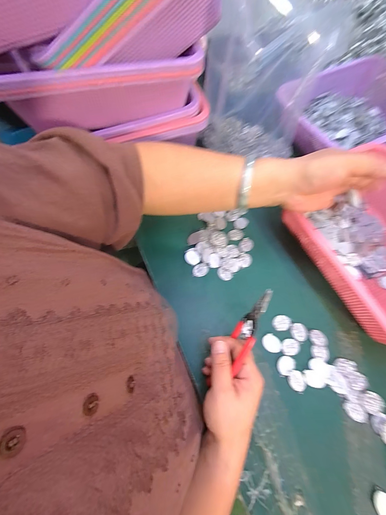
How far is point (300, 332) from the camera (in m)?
0.308
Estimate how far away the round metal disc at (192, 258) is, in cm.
36.0
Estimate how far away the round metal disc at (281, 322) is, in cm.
31.8
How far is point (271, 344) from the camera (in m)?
0.304
